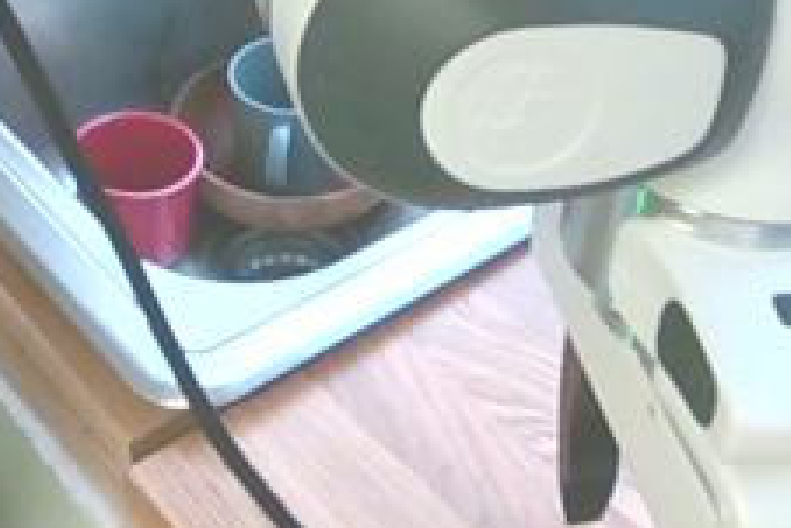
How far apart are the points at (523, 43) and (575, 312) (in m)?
0.21
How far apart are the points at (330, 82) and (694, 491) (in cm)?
17.6
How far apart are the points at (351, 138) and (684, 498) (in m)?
0.17
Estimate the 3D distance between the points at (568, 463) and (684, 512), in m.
0.13
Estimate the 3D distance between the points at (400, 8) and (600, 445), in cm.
28.7
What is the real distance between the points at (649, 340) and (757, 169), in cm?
5.7
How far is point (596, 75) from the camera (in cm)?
30.1
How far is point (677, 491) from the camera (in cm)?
40.0
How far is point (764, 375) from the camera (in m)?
0.34
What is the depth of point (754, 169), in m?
0.35
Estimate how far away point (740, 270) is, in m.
0.36
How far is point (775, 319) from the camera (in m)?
0.35
